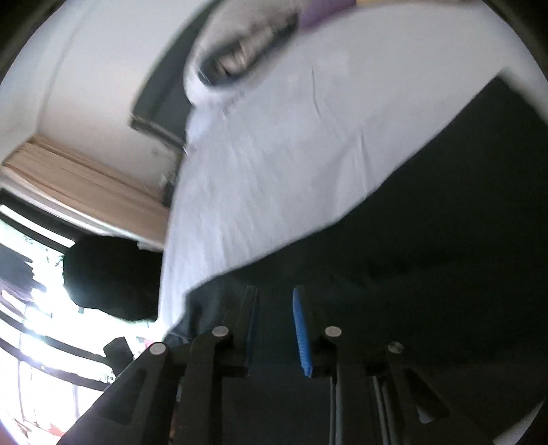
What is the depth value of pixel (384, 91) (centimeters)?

21.1 cm

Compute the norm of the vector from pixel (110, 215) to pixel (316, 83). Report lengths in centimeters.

174.4 cm

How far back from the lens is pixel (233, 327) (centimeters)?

8.3 cm

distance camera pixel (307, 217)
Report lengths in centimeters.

25.3 cm

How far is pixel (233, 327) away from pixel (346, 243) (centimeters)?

13.9 cm

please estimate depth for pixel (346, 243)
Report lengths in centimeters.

18.8 cm

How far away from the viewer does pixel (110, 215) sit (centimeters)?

135.1 cm

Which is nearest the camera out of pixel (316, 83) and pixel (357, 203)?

pixel (357, 203)

